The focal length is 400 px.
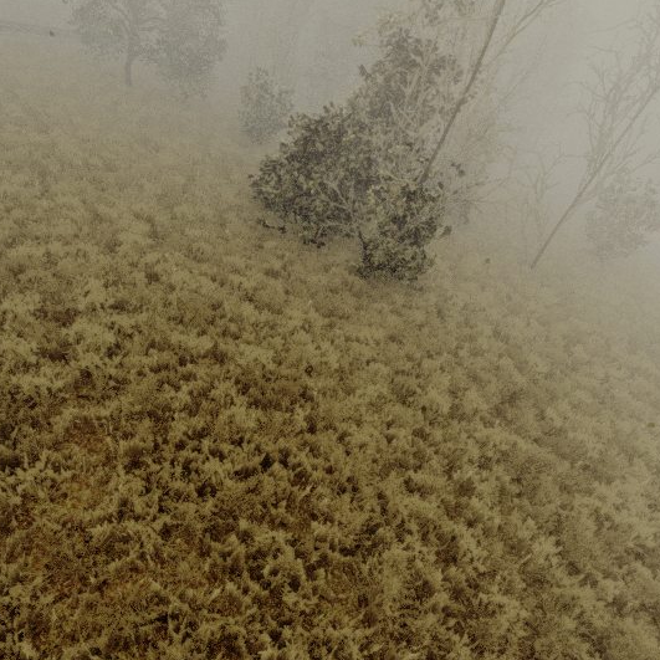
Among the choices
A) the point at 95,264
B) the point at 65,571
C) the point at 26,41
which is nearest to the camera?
the point at 65,571

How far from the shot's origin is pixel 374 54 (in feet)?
56.7

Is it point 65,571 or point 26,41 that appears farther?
point 26,41

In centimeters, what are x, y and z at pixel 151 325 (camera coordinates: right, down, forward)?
(-333, -8, 729)

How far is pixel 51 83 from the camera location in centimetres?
1760

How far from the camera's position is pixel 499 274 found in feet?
50.0

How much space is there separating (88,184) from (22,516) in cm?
925

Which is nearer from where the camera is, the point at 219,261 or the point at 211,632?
the point at 211,632

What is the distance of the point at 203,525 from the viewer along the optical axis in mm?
4453

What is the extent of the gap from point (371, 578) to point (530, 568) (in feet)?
8.44

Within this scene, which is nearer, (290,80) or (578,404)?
(578,404)

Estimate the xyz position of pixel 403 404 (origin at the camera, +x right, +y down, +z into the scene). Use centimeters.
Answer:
(147, 152, 805)

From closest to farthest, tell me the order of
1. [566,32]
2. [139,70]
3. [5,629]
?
[5,629]
[139,70]
[566,32]

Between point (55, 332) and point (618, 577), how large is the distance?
954 cm

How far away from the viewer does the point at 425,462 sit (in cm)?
678

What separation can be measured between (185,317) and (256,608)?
16.3 feet

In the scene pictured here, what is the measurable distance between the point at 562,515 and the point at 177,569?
19.2 feet

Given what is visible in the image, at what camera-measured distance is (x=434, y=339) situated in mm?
9461

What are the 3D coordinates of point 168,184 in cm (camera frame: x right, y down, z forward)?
(-502, -448, 1232)

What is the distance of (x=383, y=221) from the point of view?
32.0 feet

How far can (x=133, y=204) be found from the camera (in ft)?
36.1

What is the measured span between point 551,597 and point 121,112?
2164 centimetres

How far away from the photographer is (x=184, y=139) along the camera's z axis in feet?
56.3
